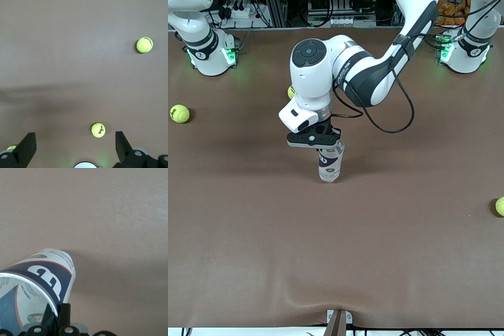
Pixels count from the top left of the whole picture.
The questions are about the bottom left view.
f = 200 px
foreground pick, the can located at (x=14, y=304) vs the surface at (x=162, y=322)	can located at (x=14, y=304)
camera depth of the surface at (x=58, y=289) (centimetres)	15.8
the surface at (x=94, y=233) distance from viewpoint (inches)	14.3
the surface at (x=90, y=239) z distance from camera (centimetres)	36.4
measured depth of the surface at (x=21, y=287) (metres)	0.208
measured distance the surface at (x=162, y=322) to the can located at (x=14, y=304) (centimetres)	28.8
